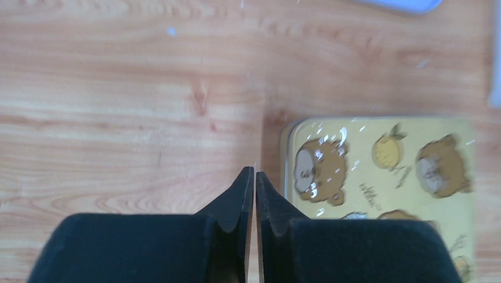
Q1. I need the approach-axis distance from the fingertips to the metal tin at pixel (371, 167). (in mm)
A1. Roughly 54mm.

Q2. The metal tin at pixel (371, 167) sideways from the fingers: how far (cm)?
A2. Roughly 11cm to the right.

